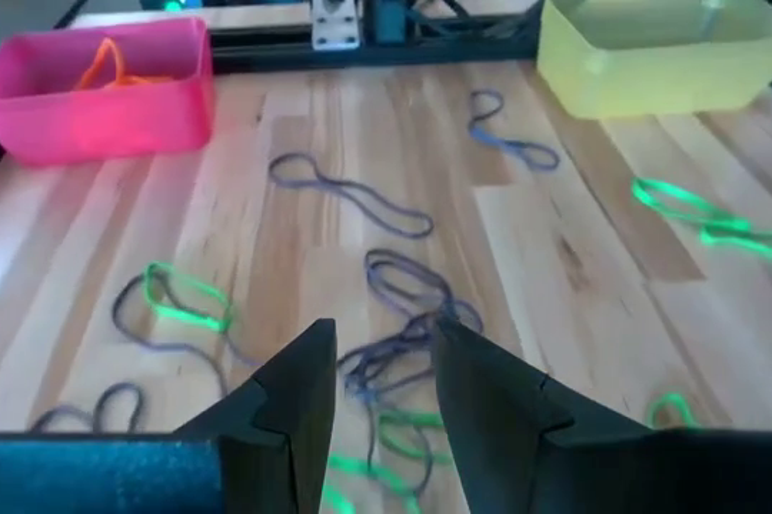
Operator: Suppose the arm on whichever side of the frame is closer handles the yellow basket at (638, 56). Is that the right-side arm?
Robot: Yes
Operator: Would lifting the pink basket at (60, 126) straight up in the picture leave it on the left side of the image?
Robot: Yes
